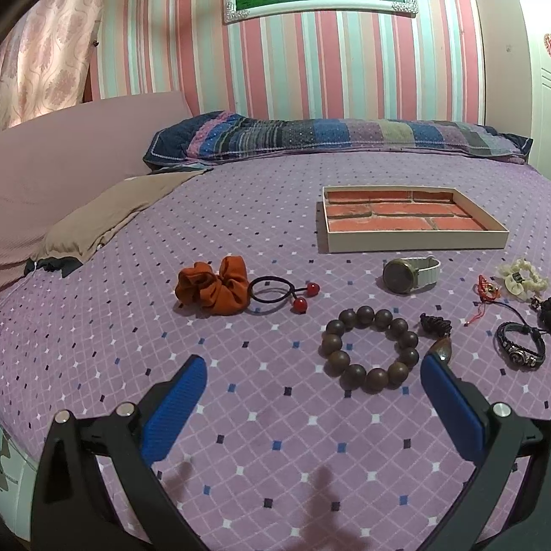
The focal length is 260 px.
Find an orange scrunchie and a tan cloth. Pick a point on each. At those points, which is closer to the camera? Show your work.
Orange scrunchie: at (212, 288), depth ≈ 27.9 cm
Tan cloth: at (112, 212), depth ≈ 63.1 cm
Comparison: 27.9 < 63.1
Closer to the camera: orange scrunchie
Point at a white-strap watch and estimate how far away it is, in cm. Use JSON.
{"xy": [411, 276], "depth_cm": 29.3}
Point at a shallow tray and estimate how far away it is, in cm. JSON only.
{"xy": [413, 244], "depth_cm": 37.9}
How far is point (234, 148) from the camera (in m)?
1.15
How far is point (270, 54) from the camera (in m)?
1.30
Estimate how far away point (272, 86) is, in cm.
145.7
